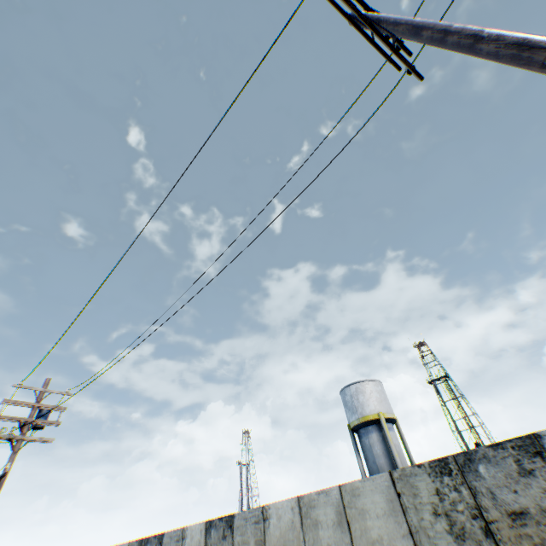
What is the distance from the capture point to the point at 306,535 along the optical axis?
5883mm

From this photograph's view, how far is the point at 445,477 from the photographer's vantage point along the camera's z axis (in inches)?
185

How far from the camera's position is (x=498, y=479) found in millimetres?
4242

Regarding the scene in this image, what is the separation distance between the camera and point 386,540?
16.0ft

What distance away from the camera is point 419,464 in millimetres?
5031

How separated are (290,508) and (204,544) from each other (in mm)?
3446

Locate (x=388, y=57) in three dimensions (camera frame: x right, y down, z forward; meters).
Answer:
(2.19, -4.09, 5.18)

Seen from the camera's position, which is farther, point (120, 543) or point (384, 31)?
point (120, 543)

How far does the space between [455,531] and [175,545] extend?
333 inches

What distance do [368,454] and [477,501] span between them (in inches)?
843

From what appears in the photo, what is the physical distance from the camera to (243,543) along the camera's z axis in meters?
6.86

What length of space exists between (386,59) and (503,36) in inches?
139

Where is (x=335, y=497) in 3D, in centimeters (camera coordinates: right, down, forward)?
(133, 477, 580)

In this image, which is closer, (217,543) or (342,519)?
(342,519)

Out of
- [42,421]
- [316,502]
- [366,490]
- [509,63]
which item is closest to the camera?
[509,63]

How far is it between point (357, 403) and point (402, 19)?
25.8 metres

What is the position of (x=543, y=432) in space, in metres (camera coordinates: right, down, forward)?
(4.09, 2.41, 4.13)

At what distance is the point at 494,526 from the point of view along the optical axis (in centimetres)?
407

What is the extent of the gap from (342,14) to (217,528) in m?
12.3

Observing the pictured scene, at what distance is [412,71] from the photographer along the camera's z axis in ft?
15.3

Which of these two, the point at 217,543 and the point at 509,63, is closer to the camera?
the point at 509,63

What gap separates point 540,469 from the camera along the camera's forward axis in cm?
399

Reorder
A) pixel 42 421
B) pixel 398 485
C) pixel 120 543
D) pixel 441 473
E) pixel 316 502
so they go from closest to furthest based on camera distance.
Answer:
pixel 441 473, pixel 398 485, pixel 316 502, pixel 120 543, pixel 42 421
